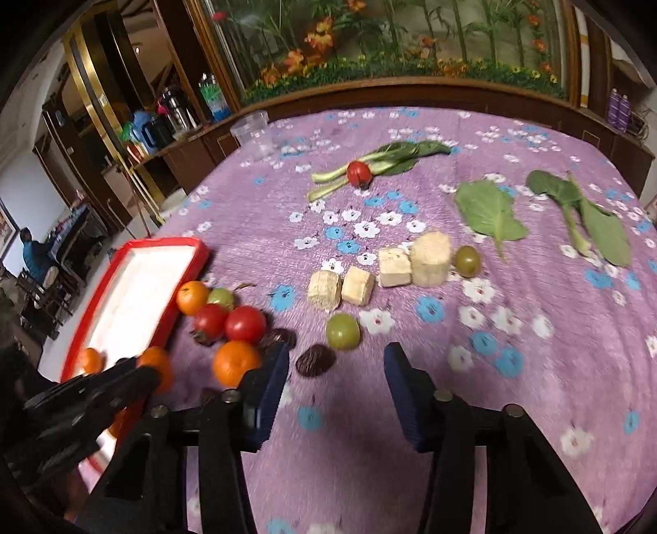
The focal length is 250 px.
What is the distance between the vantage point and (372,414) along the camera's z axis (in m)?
0.146

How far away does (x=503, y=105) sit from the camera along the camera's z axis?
0.745m

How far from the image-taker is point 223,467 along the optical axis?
4.7cm

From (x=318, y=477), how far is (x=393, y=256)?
0.163m

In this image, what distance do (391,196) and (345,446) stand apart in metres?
0.247

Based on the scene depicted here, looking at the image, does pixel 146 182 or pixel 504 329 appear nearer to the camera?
pixel 504 329

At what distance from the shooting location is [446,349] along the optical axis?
159mm

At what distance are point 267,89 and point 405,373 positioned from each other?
1.465 meters

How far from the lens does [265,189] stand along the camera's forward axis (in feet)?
1.148

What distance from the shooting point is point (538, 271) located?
17.2 centimetres

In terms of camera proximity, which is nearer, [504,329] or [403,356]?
[403,356]

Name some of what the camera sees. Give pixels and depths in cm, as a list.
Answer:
- lone tomato [359,173]: 27.9 cm
- grape [342,331]: 16.7 cm
- held mandarin [158,364]: 13.4 cm
- date [314,360]: 16.3 cm

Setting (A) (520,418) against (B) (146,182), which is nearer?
(A) (520,418)

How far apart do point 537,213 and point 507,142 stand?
20.6cm

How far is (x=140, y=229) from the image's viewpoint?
7.458 feet

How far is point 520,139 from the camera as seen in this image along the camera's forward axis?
31.5 centimetres

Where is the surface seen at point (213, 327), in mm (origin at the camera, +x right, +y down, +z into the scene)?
(-95, 35, 179)

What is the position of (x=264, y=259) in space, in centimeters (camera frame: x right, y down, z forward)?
(-7.4, -2.5, 25.6)
